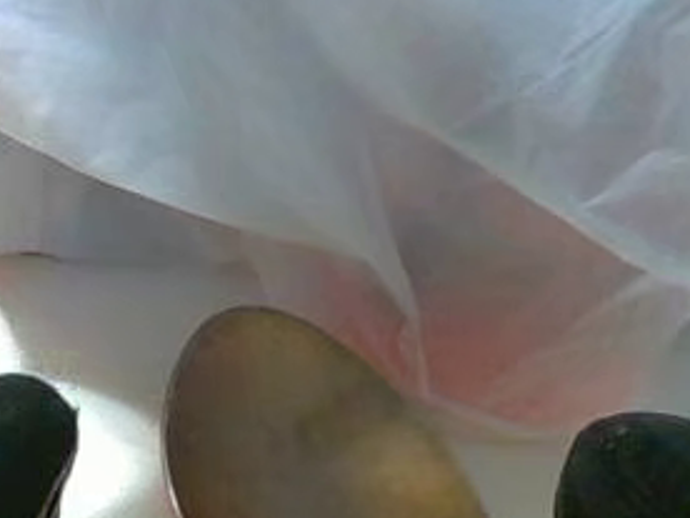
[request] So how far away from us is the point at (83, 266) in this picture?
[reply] roughly 0.162 m
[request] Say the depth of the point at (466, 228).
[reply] roughly 0.121 m
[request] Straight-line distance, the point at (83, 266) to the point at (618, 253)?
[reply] roughly 0.085 m
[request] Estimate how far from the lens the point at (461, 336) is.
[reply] roughly 0.133 m
